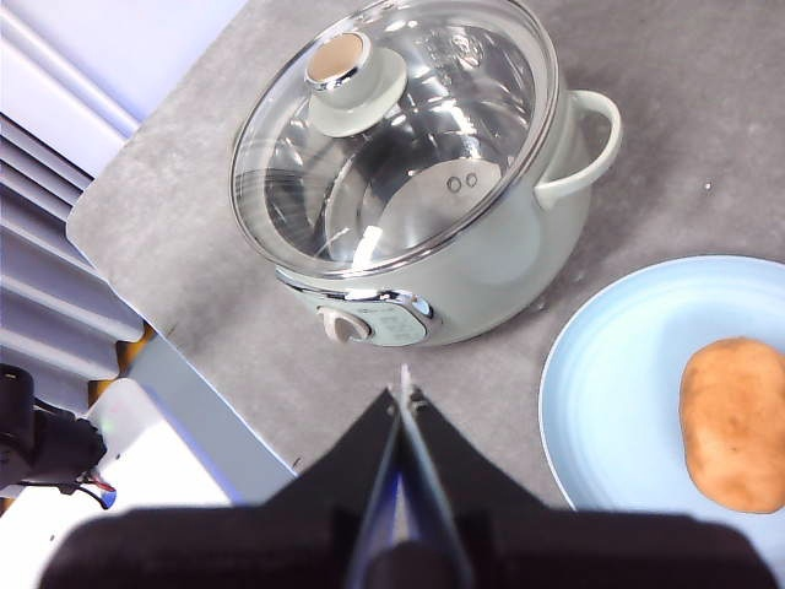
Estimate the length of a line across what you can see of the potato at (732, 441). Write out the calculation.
Real size: about 9.0 cm
Endpoints: (732, 338), (732, 508)
Size in pixels = 508 - 338 = 170 px
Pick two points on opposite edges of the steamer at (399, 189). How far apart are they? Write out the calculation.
Real size: about 22.3 cm
Endpoints: (290, 288), (555, 50)
Size in pixels = sqrt((555 - 290)^2 + (288 - 50)^2) = 356 px
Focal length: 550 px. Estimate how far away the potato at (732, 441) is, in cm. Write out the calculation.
Distance from the camera = focal length * real size / size in pixels = 550 * 9.0 / 170 = 29.1 cm
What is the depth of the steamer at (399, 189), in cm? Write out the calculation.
Distance from the camera = focal length * real size / size in pixels = 550 * 22.3 / 356 = 34.5 cm
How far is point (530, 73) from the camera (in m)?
0.353
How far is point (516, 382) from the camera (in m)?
0.400
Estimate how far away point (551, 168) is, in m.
0.324
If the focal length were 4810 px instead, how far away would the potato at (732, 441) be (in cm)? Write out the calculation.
Distance from the camera = focal length * real size / size in pixels = 4810 * 9.0 / 170 = 254.6 cm
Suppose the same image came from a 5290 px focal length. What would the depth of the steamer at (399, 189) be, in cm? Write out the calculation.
Distance from the camera = focal length * real size / size in pixels = 5290 * 22.3 / 356 = 331.4 cm
